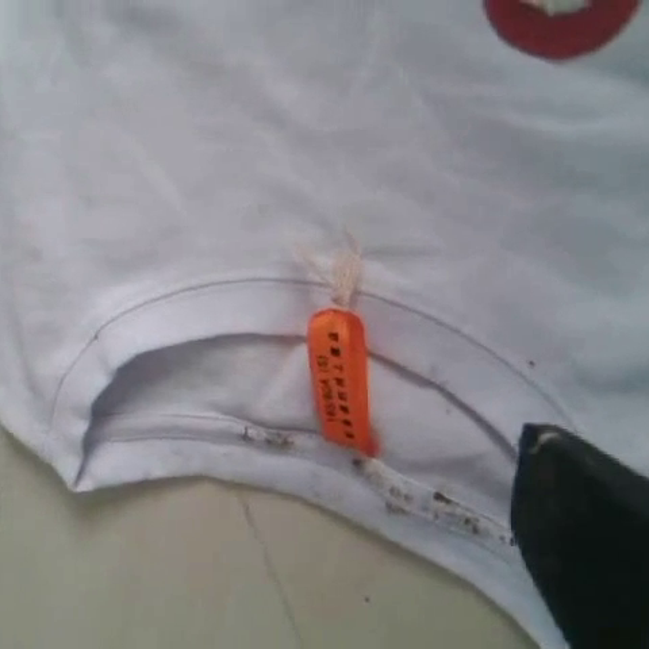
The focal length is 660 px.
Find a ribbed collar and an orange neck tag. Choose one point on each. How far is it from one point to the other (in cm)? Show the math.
Ribbed collar: at (226, 433), depth ≈ 23.8 cm
Orange neck tag: at (342, 380), depth ≈ 20.5 cm
Offset across the image ≈ 4.4 cm
Depth offset = 23.8 − 20.5 = 3.3 cm
Total distance = √(offset across the image² + depth offset²) = √(4.4² + 3.3²) = 5.5 cm
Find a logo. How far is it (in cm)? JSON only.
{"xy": [561, 20], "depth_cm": 18.0}
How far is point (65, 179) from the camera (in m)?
0.24
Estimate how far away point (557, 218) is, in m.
0.19
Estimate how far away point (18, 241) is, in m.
0.25
